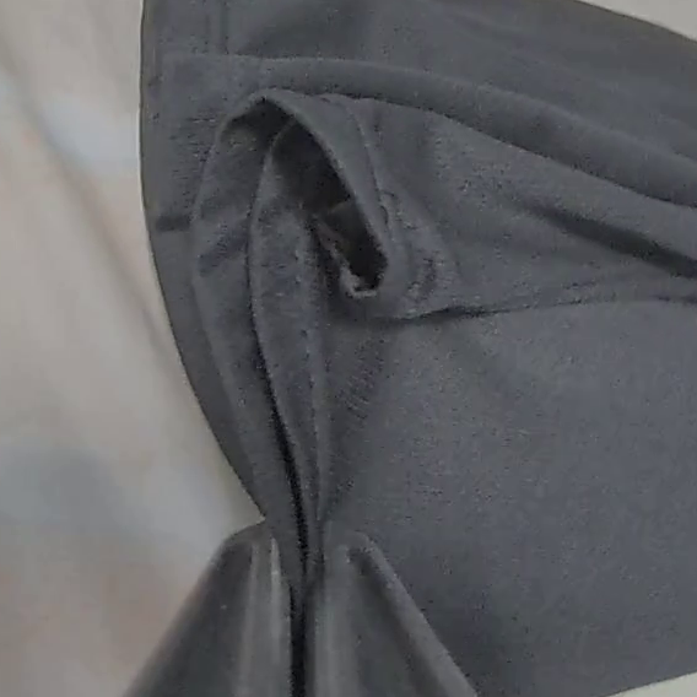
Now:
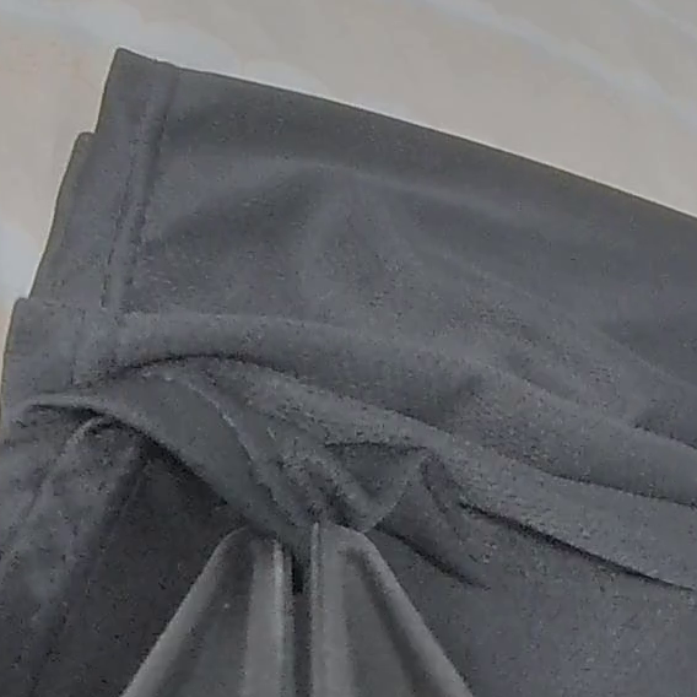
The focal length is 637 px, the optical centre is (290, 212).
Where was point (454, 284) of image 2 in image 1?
[491, 86]
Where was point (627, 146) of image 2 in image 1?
out of view
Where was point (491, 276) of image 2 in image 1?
[517, 79]
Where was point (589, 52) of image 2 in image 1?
out of view
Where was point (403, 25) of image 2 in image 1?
out of view
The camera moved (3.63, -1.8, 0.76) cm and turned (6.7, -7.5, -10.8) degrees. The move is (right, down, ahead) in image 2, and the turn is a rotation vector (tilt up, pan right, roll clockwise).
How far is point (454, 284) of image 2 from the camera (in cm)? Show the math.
Match in image 1: (491, 86)
Lens distortion: too large to triangulate
Depth by eye: about 13.9 cm
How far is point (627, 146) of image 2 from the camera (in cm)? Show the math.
Match in image 1: out of view, so can't triangulate
Depth by eye: about 21.5 cm
